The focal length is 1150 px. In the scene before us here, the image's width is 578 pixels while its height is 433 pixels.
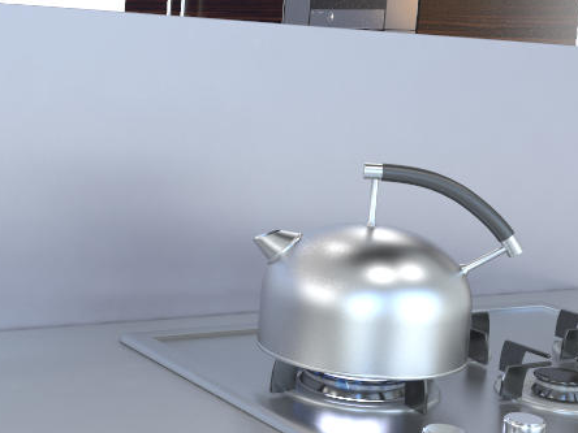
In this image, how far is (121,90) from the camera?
141 centimetres

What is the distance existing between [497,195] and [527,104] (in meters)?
0.15

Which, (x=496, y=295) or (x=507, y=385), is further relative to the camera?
(x=496, y=295)

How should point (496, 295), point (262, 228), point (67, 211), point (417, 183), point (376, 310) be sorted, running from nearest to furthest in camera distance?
1. point (376, 310)
2. point (417, 183)
3. point (67, 211)
4. point (262, 228)
5. point (496, 295)

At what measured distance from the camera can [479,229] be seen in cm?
180

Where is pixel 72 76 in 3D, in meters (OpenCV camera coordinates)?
(-0.26, -0.17, 1.37)

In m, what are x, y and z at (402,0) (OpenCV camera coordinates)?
(0.39, -0.75, 4.04)

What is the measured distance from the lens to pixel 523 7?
3597mm

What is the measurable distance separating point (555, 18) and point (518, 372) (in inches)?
96.1

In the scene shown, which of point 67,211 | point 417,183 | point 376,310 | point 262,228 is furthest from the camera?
point 262,228

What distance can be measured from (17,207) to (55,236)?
2.5 inches

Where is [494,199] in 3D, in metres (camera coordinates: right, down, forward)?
(0.31, -0.03, 1.81)

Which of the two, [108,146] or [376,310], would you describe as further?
[108,146]

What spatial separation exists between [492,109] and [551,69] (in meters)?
0.13

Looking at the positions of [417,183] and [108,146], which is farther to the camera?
[108,146]

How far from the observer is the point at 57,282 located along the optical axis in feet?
4.61

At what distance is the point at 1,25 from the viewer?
4.30 feet

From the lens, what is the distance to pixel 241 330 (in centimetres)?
143

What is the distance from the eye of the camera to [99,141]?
1408 millimetres

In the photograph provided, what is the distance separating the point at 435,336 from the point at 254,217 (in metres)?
0.47

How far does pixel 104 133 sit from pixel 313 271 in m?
0.39

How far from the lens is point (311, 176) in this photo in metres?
1.60

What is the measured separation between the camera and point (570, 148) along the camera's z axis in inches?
74.3
